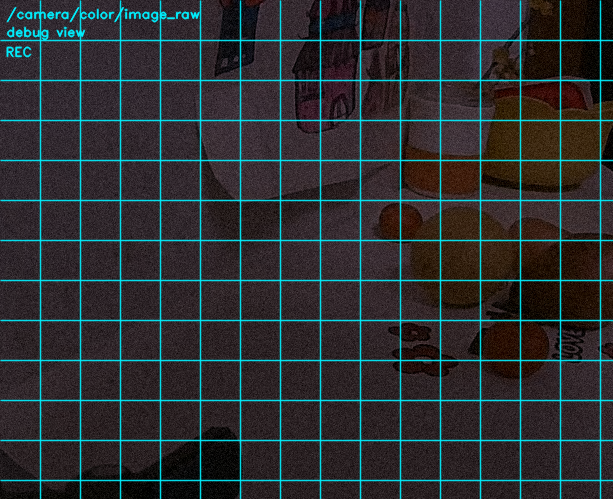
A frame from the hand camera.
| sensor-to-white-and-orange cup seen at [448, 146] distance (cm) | 57.1 |
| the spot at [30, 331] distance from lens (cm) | 25.2 |
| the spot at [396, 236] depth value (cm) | 45.1 |
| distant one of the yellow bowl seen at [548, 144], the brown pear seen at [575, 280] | yellow bowl |
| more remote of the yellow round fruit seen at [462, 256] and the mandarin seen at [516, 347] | yellow round fruit |
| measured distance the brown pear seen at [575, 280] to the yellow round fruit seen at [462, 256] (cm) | 6.2 |
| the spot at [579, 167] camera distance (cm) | 62.9 |
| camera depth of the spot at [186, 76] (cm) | 31.4 |
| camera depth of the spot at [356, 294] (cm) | 35.5 |
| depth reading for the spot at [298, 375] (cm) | 26.7 |
